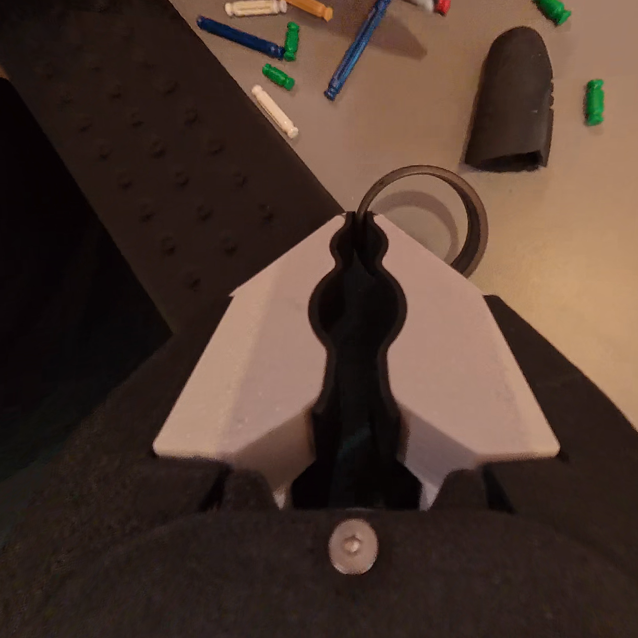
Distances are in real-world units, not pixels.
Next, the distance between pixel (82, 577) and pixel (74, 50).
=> Approximately 26.0 cm.
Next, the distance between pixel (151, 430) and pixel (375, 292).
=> Approximately 11.5 cm.
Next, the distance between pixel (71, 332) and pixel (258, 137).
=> Approximately 17.7 cm.
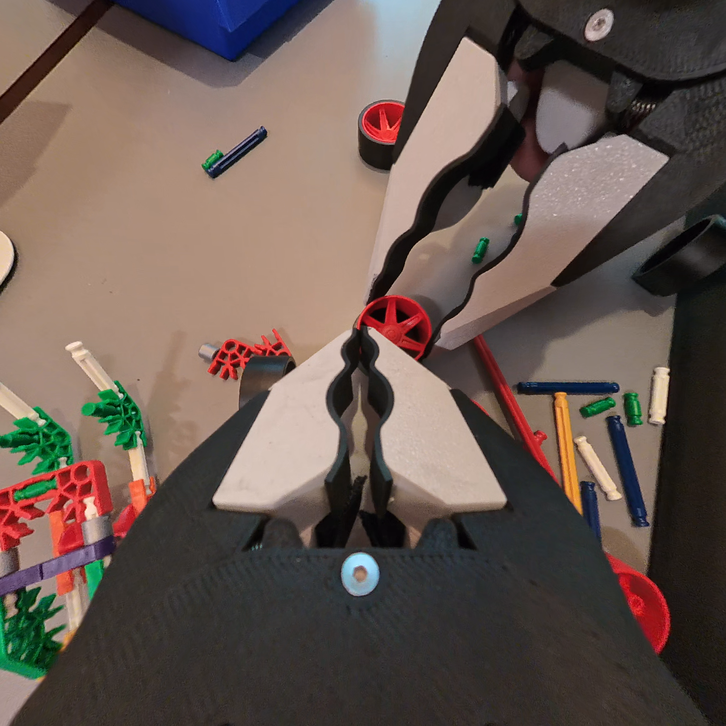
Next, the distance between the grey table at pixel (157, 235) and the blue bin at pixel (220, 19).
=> Approximately 16.5 cm.
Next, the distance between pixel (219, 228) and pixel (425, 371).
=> Approximately 18.5 cm.
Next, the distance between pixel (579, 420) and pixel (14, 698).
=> Approximately 30.8 cm.
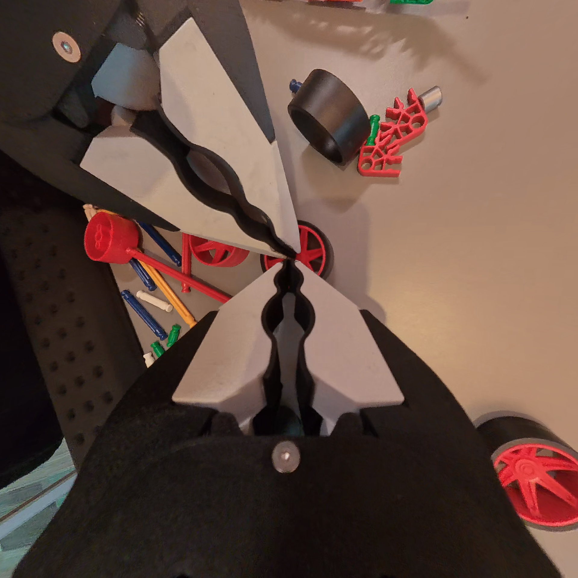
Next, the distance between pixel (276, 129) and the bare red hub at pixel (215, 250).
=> Approximately 9.1 cm.
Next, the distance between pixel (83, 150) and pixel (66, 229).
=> Approximately 16.4 cm.
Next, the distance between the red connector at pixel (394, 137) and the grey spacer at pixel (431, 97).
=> Approximately 2.3 cm.
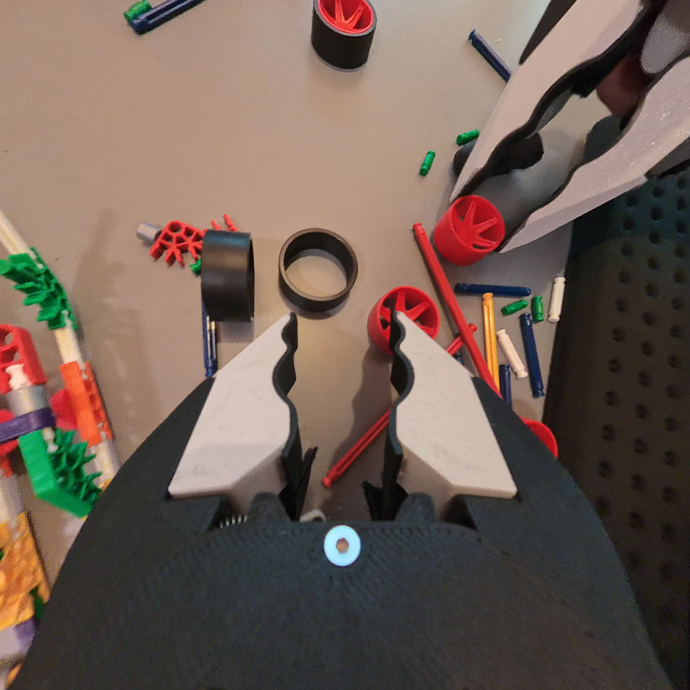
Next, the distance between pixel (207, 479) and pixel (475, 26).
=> Approximately 37.4 cm.
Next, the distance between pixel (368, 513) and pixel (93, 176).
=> Approximately 23.4 cm.
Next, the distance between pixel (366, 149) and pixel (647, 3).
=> Approximately 13.5 cm.
